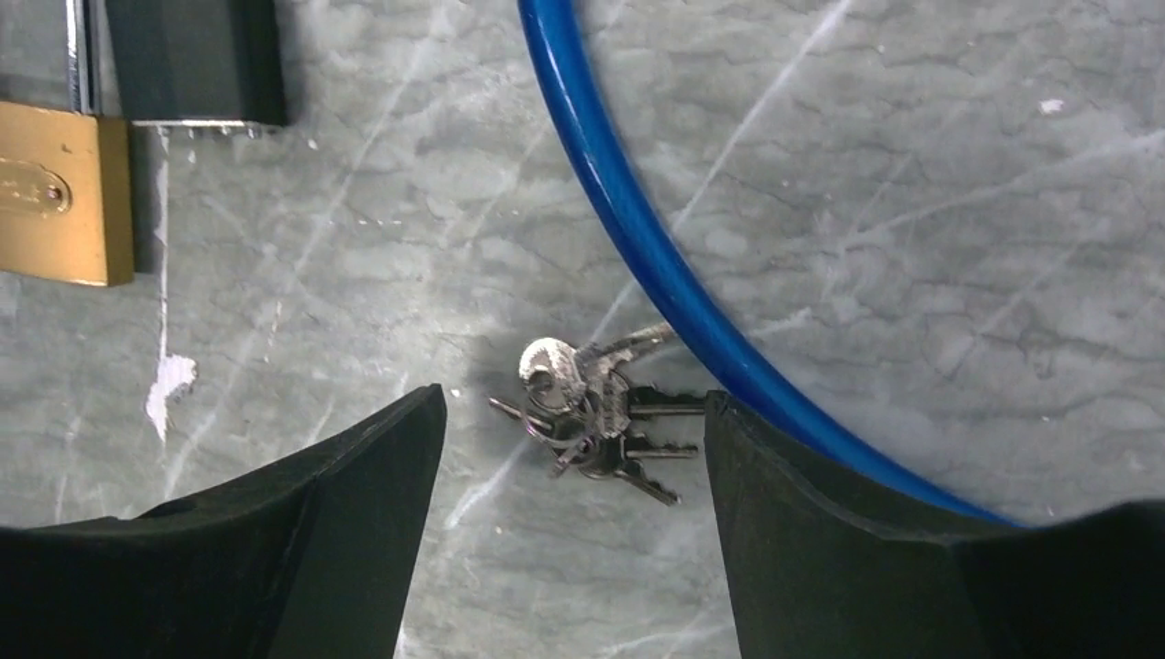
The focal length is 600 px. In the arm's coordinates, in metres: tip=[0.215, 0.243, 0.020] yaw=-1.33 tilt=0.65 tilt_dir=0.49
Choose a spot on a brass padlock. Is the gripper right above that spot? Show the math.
Brass padlock: at (66, 218)
Spot straight below the gripper: (580, 386)
Error right in the image ≈ -0.134 m
Error up in the image ≈ 0.045 m
Image right, in the arm's axes = (cos(yaw), sin(yaw)) = (cos(-1.33), sin(-1.33)) = (0.238, -0.971)
Image up, in the arm's axes = (-sin(yaw), cos(yaw)) = (0.971, 0.238)
Move = error right × image right + error up × image up = -0.134 × (0.238, -0.971) + 0.045 × (0.971, 0.238) = (0.012, 0.141) m
Target = tip + move = (0.215, 0.243) + (0.012, 0.141) = (0.227, 0.384) m
Distance to move = √(0.012² + 0.141²) = 0.142 m
Lined up (within 0.02 m)? 0.142 ≥ 0.02, so no
